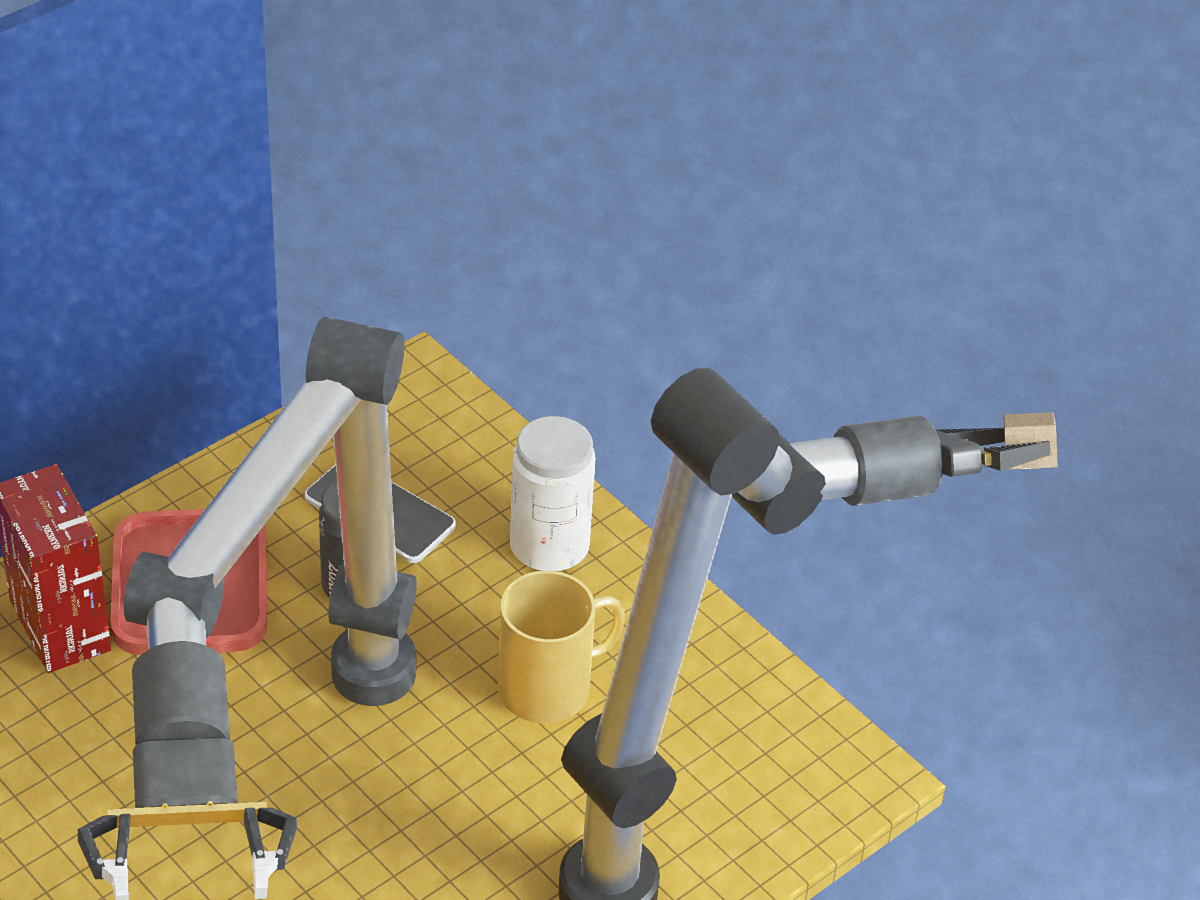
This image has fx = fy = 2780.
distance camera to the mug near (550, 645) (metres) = 2.5
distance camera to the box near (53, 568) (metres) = 2.5
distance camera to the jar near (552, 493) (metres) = 2.6
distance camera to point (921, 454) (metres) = 2.3
